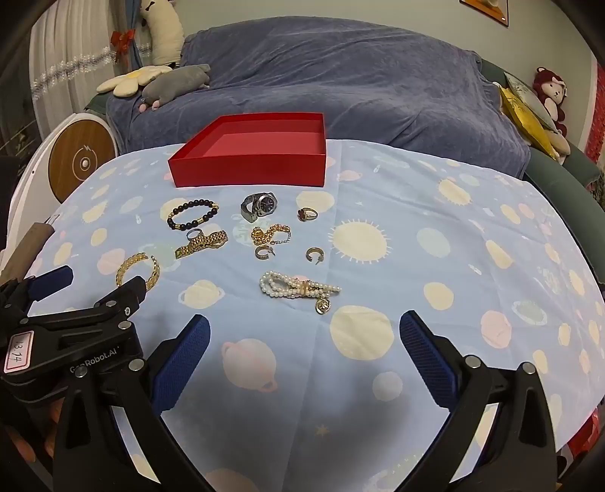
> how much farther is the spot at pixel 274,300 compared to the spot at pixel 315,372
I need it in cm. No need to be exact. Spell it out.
four centimetres
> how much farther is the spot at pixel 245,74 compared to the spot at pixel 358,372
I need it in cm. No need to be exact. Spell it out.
eighty-nine centimetres
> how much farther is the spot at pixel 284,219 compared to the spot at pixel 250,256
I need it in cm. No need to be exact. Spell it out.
four centimetres
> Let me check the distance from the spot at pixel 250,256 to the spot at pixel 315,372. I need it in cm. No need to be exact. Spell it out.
thirteen centimetres
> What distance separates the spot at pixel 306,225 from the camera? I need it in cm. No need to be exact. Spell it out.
twenty-seven centimetres
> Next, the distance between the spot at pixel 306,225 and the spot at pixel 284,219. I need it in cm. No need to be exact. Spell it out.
three centimetres
